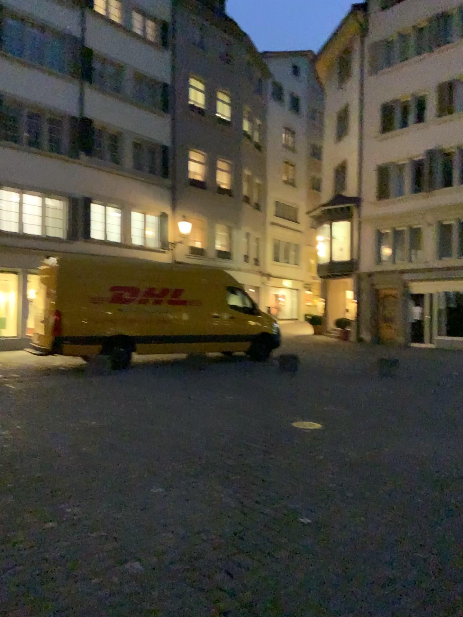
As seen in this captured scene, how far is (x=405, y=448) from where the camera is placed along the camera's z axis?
15.6 feet

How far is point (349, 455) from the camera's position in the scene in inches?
179

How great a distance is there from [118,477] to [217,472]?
2.55 feet

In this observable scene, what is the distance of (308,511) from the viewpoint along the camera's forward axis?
334 cm

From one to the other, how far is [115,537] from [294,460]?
1919 mm

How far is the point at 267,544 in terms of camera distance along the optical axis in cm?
286

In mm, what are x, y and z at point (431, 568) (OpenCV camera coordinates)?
(1020, 1355, 2592)

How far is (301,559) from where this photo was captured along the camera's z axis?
2701 millimetres

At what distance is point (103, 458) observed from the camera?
14.5 feet

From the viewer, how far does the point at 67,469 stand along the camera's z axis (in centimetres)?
412

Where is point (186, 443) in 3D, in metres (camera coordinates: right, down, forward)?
(-0.43, 1.36, 4.91)

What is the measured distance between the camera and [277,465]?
4.30 metres

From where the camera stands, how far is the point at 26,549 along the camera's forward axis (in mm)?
2791

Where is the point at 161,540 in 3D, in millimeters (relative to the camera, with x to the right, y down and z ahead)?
(-393, 1357, 2912)
